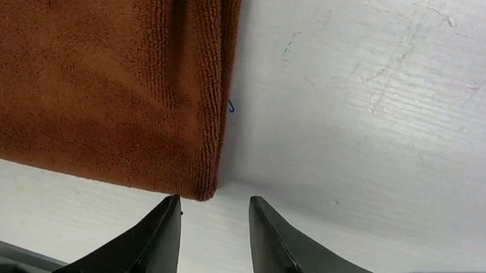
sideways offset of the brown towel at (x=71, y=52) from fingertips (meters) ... 0.056 to the left
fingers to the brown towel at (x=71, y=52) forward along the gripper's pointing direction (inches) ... 1.7
